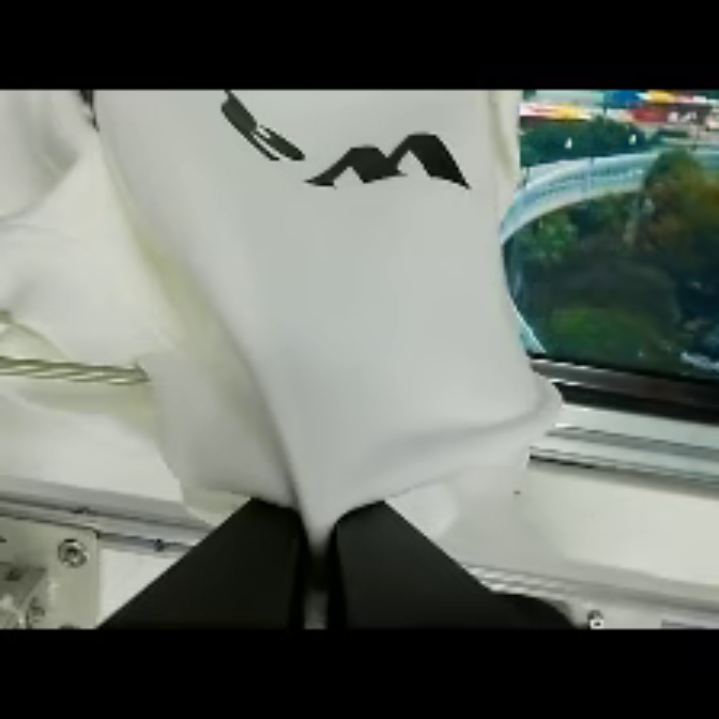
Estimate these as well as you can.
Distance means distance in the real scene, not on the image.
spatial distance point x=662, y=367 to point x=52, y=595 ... 42 centimetres
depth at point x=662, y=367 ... 43 centimetres
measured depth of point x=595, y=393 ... 44 centimetres
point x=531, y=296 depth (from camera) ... 42 centimetres
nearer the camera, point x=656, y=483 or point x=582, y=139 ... point x=582, y=139
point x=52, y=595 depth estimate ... 51 centimetres
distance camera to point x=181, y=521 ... 50 centimetres
